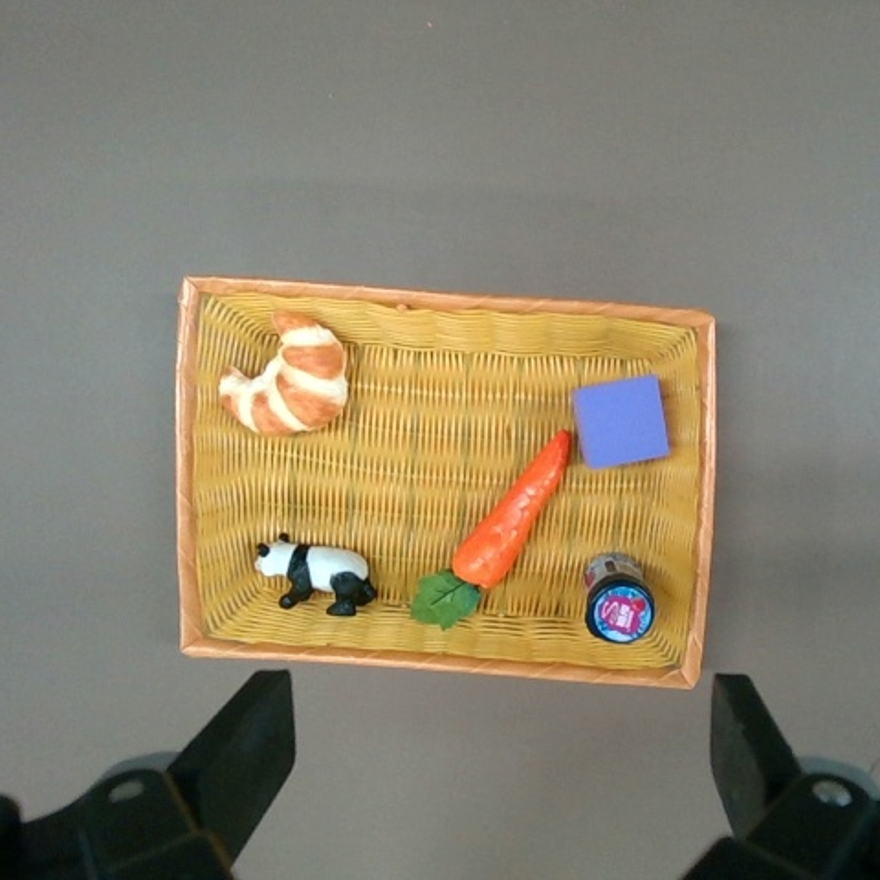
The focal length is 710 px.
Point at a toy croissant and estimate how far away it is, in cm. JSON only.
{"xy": [297, 393], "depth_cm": 53.0}
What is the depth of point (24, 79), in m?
0.566
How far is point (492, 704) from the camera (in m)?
0.598
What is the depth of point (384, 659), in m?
0.525
